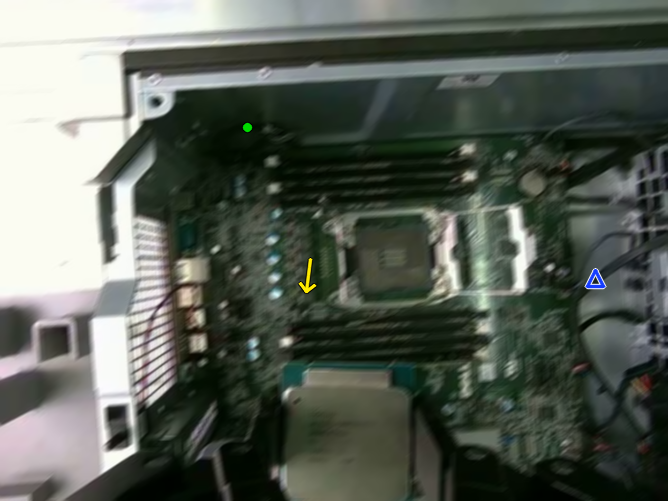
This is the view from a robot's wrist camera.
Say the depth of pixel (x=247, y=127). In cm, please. 29.8
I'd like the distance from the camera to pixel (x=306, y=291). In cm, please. 35.1
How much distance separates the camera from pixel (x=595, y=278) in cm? 32.8
